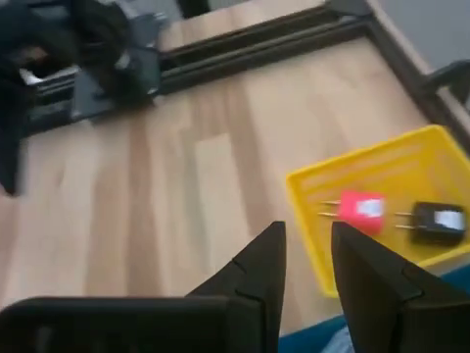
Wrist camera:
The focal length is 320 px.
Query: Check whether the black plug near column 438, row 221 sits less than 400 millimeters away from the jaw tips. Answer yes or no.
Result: Yes
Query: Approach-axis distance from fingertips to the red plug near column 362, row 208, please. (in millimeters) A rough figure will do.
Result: About 159 millimeters along the axis.
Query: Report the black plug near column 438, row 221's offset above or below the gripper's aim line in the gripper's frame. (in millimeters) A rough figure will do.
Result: You'd move 70 millimeters down.
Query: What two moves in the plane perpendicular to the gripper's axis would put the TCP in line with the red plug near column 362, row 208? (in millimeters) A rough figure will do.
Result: You'd move 63 millimeters right and 67 millimeters down.
